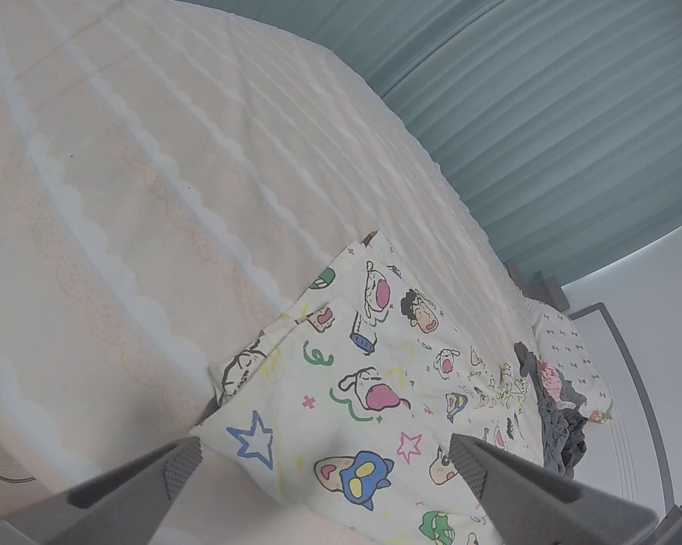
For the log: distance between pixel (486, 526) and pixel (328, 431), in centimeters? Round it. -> roughly 28 cm
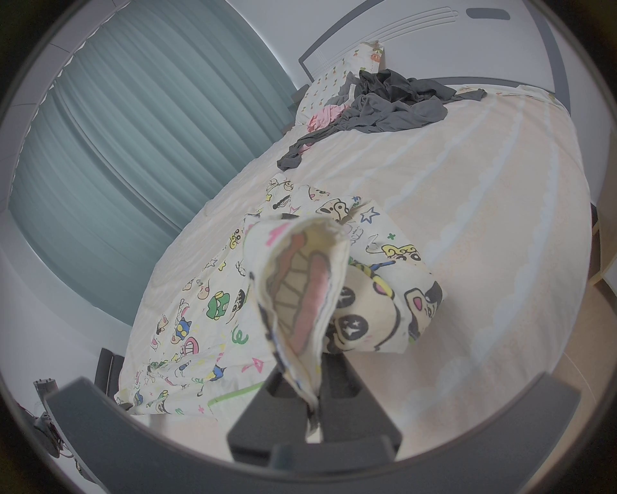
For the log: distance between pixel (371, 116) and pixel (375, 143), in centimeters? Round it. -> roughly 14 cm
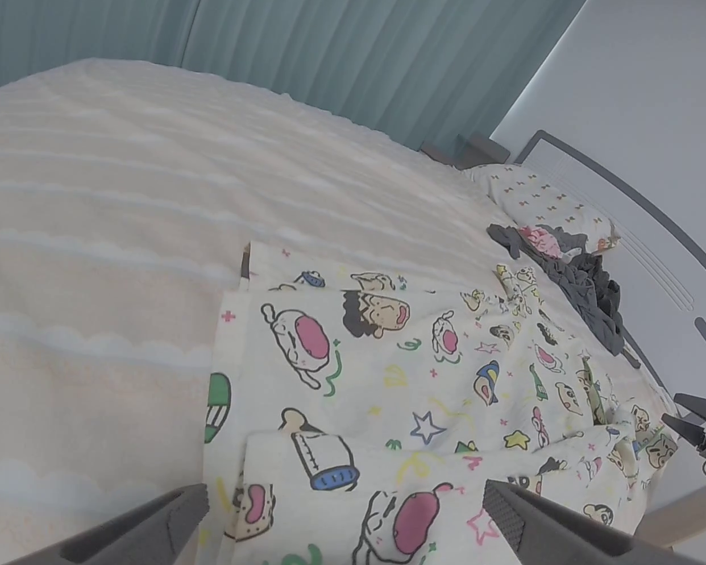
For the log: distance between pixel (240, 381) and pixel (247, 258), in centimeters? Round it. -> roughly 11 cm
